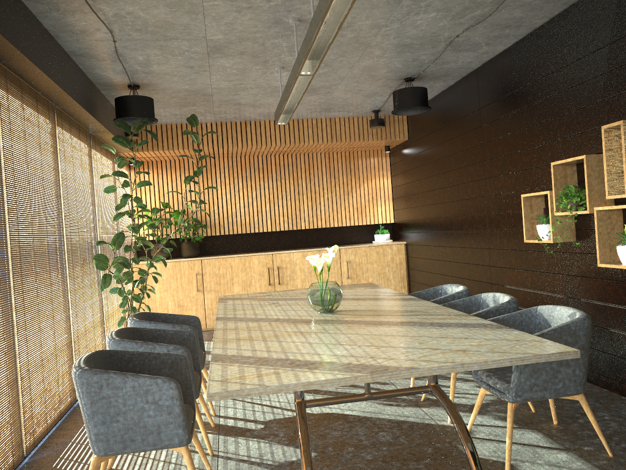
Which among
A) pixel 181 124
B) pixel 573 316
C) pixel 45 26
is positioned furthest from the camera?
pixel 181 124

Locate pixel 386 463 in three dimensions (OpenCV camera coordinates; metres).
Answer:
(0.50, 1.55, 3.67)

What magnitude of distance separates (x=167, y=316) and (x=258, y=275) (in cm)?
418

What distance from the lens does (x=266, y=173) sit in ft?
33.4

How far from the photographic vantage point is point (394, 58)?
618cm

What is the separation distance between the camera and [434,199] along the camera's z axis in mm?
8474

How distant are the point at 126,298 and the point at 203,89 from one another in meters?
2.91

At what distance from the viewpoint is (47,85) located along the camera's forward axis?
4.86 metres

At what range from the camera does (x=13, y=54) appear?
13.2 feet

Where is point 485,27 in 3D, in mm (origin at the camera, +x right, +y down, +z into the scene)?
(1713, -2059, 5378)

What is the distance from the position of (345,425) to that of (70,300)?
123 inches

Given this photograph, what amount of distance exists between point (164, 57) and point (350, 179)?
5392 millimetres

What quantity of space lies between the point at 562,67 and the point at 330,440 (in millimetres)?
4000

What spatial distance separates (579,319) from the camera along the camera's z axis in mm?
3532

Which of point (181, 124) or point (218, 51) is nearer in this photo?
point (218, 51)

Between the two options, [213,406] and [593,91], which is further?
[213,406]

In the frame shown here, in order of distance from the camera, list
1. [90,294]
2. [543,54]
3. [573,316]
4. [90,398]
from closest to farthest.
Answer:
1. [90,398]
2. [573,316]
3. [543,54]
4. [90,294]

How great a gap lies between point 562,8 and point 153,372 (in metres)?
4.74

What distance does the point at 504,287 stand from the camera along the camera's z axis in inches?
257

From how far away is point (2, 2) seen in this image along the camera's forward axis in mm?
3698

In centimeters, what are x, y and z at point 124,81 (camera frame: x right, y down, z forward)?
(-219, -179, 631)

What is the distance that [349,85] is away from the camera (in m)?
7.21

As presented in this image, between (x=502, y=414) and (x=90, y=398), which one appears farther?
(x=502, y=414)
